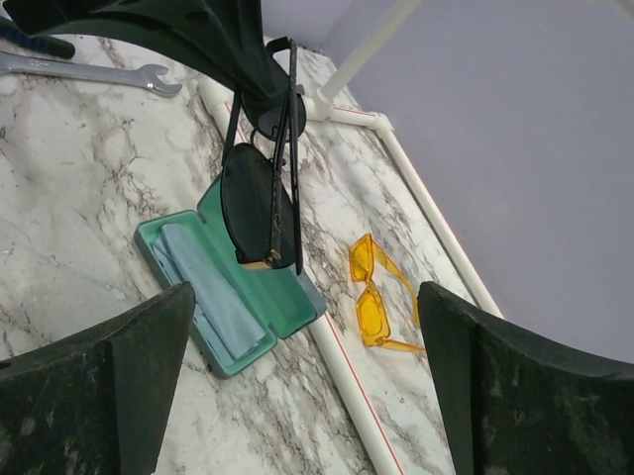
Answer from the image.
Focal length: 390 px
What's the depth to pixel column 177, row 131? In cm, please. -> 45.9 cm
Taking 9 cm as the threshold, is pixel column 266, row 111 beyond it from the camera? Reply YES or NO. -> YES
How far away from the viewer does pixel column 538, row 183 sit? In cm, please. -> 61.4 cm
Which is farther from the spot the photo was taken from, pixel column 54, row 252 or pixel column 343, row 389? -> Pixel column 343, row 389
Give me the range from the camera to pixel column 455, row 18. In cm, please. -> 67.1 cm
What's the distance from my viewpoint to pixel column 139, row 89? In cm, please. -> 45.6 cm
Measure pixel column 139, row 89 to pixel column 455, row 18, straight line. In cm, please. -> 54.1 cm
